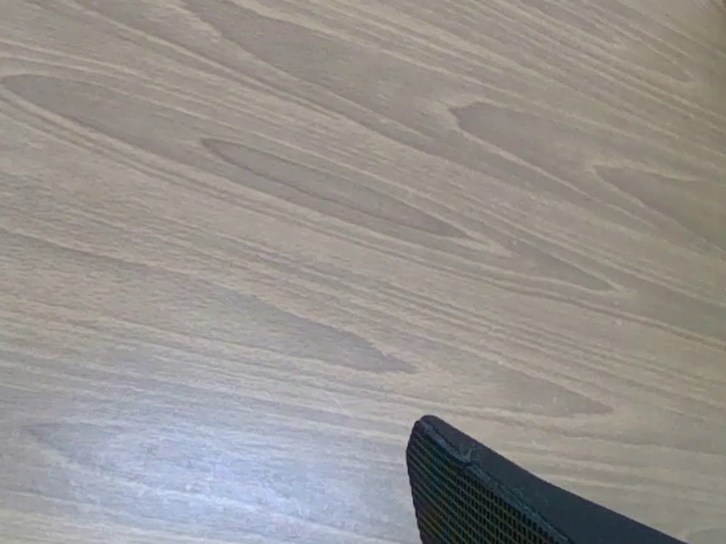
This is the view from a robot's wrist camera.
- For the log: distance between point (285, 405) and point (86, 214)?
A) 73 mm B) 124 mm
- B
- distance from camera to point (134, 20)?
A) 392 mm B) 611 mm C) 252 mm
- A
- How far is point (356, 466) located from point (577, 212)?
A) 219 mm B) 85 mm C) 136 mm
- A
- If I drew a straight line from point (134, 20) to point (262, 235), how long would it be?
A) 69 mm B) 202 mm C) 118 mm
- C
